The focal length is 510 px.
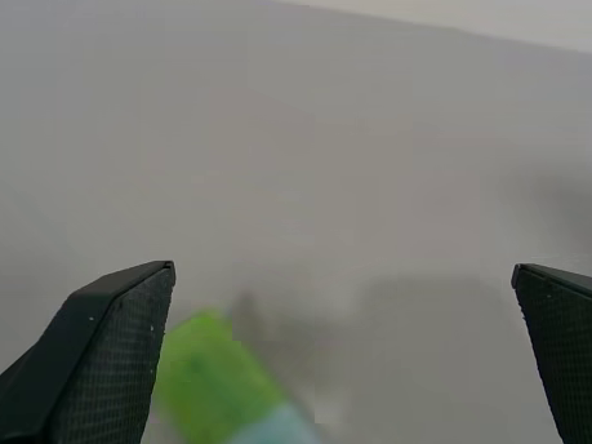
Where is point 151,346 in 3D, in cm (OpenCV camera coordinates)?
(-2.6, 2.3, 9.2)

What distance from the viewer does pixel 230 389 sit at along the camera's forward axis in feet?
0.433

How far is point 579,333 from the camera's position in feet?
0.255

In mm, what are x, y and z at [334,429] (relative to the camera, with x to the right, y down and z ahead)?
(10, 55, 132)

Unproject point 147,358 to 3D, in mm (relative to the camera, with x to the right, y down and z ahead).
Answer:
(-26, 24, 89)

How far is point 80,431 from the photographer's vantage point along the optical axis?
0.063 metres

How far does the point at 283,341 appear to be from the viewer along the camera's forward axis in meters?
0.150

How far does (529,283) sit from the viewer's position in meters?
0.096

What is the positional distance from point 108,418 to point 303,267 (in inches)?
4.01

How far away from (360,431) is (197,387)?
4.4 centimetres

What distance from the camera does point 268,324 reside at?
153 millimetres

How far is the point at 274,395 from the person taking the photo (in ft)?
0.440

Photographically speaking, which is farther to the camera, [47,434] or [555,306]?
[555,306]

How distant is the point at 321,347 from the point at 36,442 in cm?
10.1

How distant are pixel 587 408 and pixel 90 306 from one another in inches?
3.00

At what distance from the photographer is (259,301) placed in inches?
6.23

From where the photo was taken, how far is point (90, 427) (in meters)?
0.066

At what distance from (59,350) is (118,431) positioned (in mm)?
17
